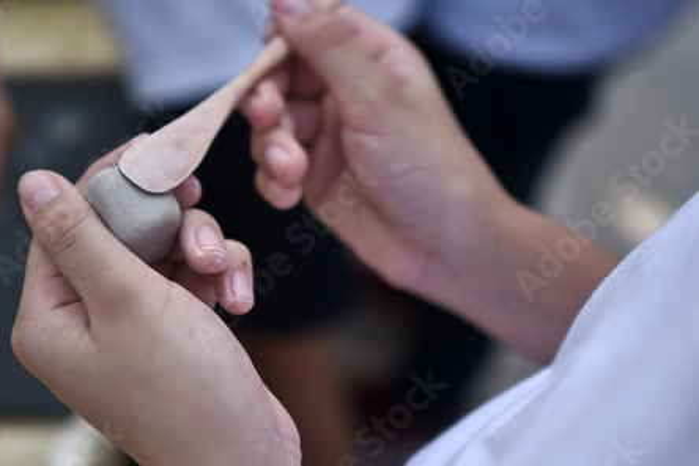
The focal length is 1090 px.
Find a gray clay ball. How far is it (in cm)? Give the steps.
Location: (136, 214)
Endpoints: (93, 178), (173, 244)
Size in the image = sqrt((173 - 93)^2 + (244 - 178)^2) = 104 px
Real size ≈ 2.9 cm
Distance from the camera = focal length * real size / size in the image = 1090 * 2.9 / 104 = 30.4 cm
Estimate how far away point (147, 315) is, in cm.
28.6
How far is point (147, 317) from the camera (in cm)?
28.6
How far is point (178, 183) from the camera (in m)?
0.32
